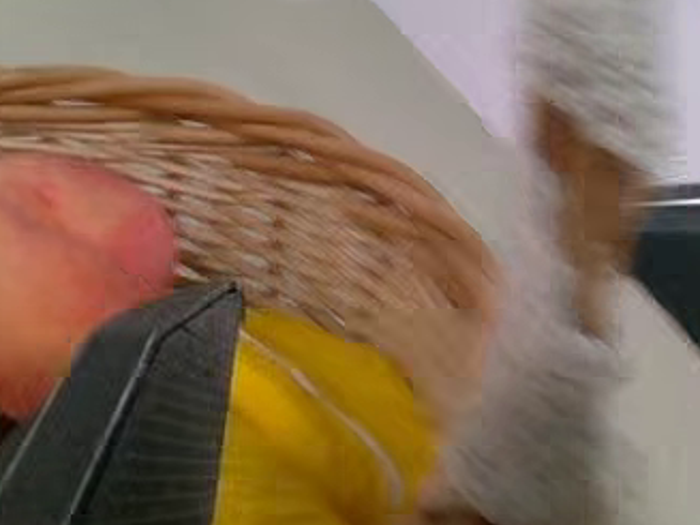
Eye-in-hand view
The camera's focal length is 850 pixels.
1. Is the camera closer to the spot at (35, 170) than to the spot at (195, 498)?
nope
2. Say the depth of the spot at (386, 350). Answer in a sentence.
The camera is separated from the spot at (386, 350) by 22.6 cm.
3. The spot at (43, 425) is how far from the camera? Answer in a sentence.
The distance between the camera and the spot at (43, 425) comes out to 6.9 cm.
4. is the spot at (88, 406) behind the spot at (403, 247) depth-wise
nope
5. What is the distance between the camera and the spot at (358, 241)? Answer in a sentence.
Relative to the camera, the spot at (358, 241) sits at a depth of 23.1 cm.
